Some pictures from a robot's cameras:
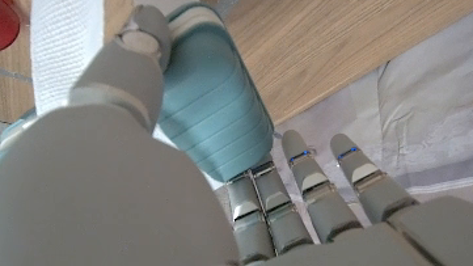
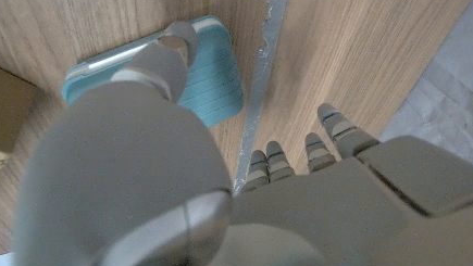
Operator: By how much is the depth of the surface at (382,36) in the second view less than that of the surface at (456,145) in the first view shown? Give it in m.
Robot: 0.072 m.
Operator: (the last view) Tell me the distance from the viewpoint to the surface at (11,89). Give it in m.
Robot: 0.170 m.
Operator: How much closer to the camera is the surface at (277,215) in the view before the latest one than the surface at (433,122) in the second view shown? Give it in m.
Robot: 0.202 m.
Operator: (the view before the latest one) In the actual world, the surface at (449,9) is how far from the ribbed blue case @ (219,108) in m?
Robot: 0.390 m.
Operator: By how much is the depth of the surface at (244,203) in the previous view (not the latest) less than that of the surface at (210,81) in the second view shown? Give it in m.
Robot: 0.030 m.
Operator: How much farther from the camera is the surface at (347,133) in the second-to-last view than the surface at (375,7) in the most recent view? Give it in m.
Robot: 0.259 m.
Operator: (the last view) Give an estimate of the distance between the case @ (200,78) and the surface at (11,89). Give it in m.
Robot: 0.126 m.
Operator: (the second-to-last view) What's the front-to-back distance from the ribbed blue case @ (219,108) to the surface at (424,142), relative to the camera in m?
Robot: 0.240 m.
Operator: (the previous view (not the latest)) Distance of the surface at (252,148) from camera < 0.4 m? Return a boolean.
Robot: True
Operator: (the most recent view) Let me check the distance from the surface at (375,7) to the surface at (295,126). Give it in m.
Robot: 0.155 m.
